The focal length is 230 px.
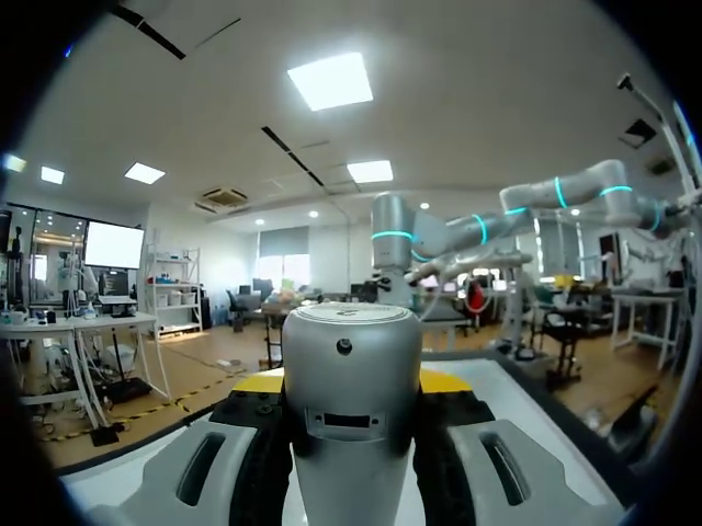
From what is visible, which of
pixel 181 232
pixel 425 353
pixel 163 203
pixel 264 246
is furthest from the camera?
pixel 264 246

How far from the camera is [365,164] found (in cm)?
298.6

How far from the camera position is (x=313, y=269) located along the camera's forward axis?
5334 mm

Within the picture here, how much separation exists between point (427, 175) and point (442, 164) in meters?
0.421

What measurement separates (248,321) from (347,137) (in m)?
4.866

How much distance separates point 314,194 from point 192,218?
2901 millimetres

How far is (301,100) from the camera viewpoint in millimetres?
1664

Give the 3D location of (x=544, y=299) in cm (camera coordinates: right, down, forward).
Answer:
(192.9, 29.7, 179.2)

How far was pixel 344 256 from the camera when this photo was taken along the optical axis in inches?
207.58

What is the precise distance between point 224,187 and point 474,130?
149.29 inches

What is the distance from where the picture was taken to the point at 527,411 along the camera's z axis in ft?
0.896

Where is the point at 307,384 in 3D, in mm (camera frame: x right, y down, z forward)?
(-16, 38, 70)

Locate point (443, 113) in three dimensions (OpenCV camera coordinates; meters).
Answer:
(0.880, -1.586, 1.825)

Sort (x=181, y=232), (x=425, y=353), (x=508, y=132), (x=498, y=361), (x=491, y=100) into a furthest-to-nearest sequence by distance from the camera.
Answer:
(x=181, y=232) > (x=508, y=132) > (x=491, y=100) > (x=425, y=353) > (x=498, y=361)

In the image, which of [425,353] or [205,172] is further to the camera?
[205,172]

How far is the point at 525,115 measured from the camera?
59.64 inches

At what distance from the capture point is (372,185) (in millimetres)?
3741

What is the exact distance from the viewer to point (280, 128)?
2.063 meters

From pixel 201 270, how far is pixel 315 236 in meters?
2.827

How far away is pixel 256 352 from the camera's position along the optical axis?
3040 millimetres

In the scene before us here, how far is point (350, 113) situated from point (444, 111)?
94.9 centimetres

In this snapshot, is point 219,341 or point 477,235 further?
point 219,341

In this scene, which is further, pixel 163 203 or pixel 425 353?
pixel 163 203
